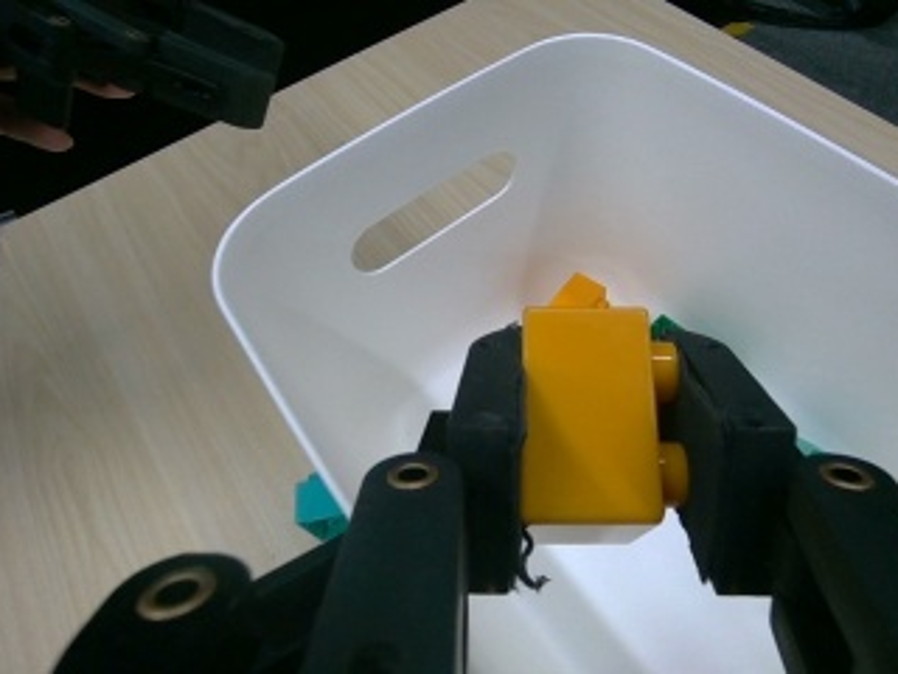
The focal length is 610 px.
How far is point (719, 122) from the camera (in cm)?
22.7
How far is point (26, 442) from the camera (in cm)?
32.4
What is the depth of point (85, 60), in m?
0.21
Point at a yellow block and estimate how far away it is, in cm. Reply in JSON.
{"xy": [587, 456], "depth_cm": 8.9}
